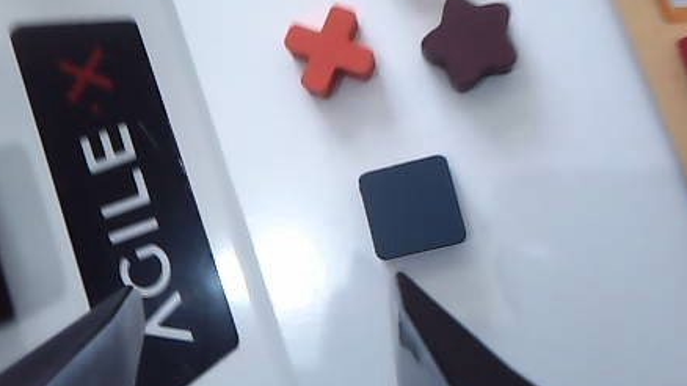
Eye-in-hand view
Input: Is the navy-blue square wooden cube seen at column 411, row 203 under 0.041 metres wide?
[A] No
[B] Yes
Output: [B]
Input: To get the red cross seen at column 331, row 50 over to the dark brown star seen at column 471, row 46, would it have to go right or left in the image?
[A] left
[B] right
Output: [B]
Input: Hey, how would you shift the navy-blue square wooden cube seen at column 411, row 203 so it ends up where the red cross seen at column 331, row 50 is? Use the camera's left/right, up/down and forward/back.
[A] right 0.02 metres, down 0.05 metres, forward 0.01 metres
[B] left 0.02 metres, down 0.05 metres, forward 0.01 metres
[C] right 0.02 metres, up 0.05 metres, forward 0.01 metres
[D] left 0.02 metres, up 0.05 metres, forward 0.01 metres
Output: [D]
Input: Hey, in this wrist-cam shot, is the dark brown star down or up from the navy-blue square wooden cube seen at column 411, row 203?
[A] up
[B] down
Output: [A]
